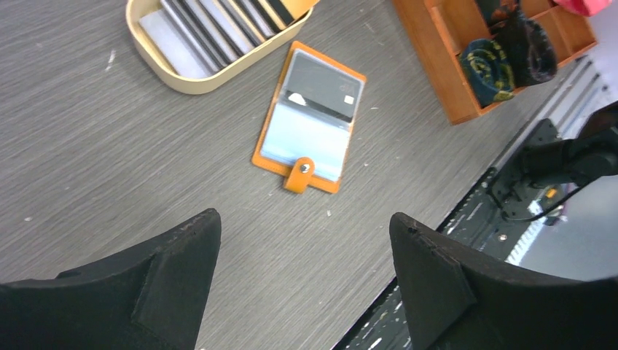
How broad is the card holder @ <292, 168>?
about 100 millimetres

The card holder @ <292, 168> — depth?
about 348 millimetres

